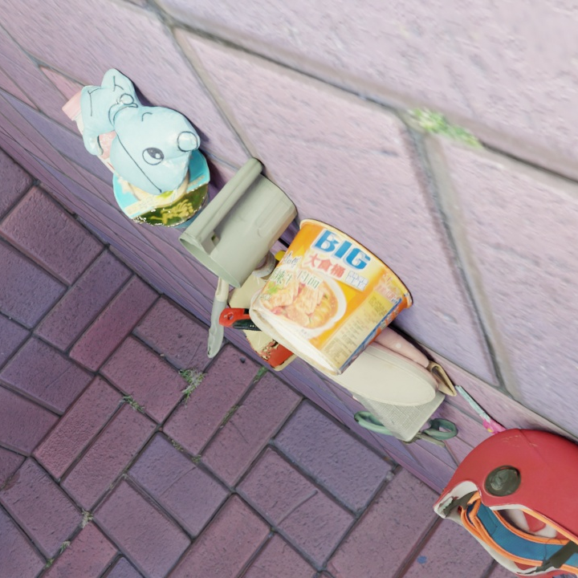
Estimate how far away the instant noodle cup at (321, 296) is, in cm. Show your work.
Opposite edges: (299, 225), (412, 303)
True size across the view ≈ 14.8 cm
Size in the image = √((412 − 299)² + (303 − 225)²) = 137 px
Focal length ≈ 740 px
Depth = focal length × true size / size in the image = 740 × 14.8 / 137 = 79.9 cm
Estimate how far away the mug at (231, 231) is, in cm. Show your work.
Opposite edges: (276, 185), (205, 266)
True size across the view ≈ 11.2 cm
Size in the image = √((276 − 205)² + (266 − 185)²) = 108 px
Depth = focal length × true size / size in the image = 740 × 11.2 / 108 = 76.7 cm
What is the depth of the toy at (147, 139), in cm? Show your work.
Opposite edges: (80, 98), (188, 172)
True size across the view ≈ 14.2 cm
Size in the image = √((188 − 80)² + (172 − 98)²) = 131 px
Depth = focal length × true size / size in the image = 740 × 14.2 / 131 = 80.2 cm
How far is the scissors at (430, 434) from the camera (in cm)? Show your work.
Opposite edges: (355, 421), (458, 430)
True size across the view ≈ 17.1 cm
Size in the image = √((458 − 355)² + (430 − 421)²) = 103 px
Depth = focal length × true size / size in the image = 740 × 17.1 / 103 = 122.9 cm
